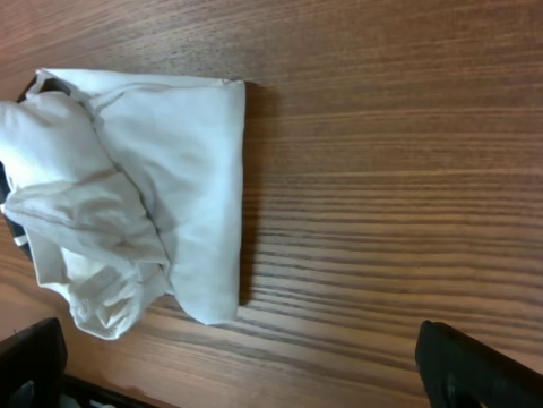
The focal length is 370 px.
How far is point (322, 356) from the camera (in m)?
0.26
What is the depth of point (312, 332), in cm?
26.1
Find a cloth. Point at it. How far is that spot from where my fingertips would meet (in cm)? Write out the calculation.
Where the fingertips would meet: pixel (247, 338), depth ≈ 9.5 cm
Cloth: pixel (118, 152), depth ≈ 24.4 cm
Ahead = object depth − fingertip depth = 24.4 − 9.5 = 14.9 cm
Right of the fingertips ≈ -8.6 cm
Down from the fingertips ≈ -6.8 cm
Distance = √(ahead² + right² + down²) = √(14.9² + (-8.6)² + (-6.8)²) = 18.5 cm
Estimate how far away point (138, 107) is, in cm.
22.8
